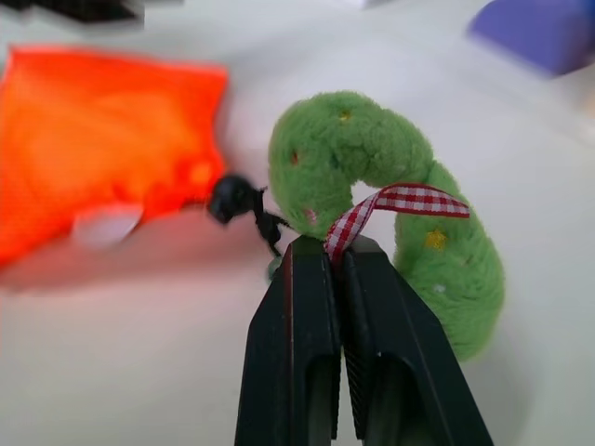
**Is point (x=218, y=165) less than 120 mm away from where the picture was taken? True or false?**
False.

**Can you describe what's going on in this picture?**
A dark gripper reaches over a pale surface, at a fuzzy green curved ornament with a red and white checked ribbon. A small black object lies beside it, with a bright orange item to the left. A blurry purple object is in the background.

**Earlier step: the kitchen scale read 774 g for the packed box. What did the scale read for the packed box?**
774 g

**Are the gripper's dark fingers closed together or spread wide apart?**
The fingers are closed together, or very nearly so.

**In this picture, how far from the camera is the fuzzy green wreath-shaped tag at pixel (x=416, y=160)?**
About 96 mm.

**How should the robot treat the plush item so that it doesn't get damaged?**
Grip it gently and lift slowly, so the soft fabric and its decorations aren't pulled loose.

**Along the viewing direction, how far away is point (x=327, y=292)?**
About 70 mm.

